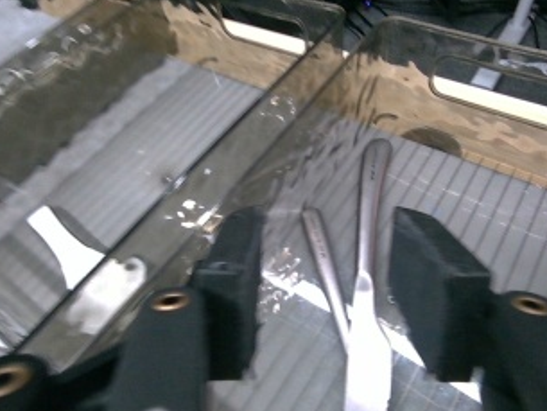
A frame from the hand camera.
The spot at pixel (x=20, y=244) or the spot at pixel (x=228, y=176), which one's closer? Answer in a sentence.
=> Of the spot at pixel (x=228, y=176) and the spot at pixel (x=20, y=244), nearest the camera position is the spot at pixel (x=228, y=176).
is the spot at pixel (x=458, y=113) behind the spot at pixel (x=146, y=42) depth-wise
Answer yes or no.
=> no
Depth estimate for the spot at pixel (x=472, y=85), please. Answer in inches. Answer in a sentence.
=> The spot at pixel (x=472, y=85) has a depth from the camera of 9.1 inches.
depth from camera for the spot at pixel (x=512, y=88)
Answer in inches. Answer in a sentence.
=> Judging by eye, the spot at pixel (x=512, y=88) is 8.5 inches from the camera.
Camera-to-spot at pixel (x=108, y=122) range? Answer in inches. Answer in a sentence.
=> From the lens, the spot at pixel (x=108, y=122) is about 12.8 inches away.
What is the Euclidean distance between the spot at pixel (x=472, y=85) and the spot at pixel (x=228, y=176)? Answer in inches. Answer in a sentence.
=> The spot at pixel (x=472, y=85) and the spot at pixel (x=228, y=176) are 6.2 inches apart.
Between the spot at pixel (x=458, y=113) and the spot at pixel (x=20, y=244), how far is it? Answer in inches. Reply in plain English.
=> Straight-line distance, the spot at pixel (x=20, y=244) to the spot at pixel (x=458, y=113): 12.1 inches.
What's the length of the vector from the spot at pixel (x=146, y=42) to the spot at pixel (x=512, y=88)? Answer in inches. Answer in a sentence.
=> The actual distance between the spot at pixel (x=146, y=42) and the spot at pixel (x=512, y=88) is close to 11.1 inches.
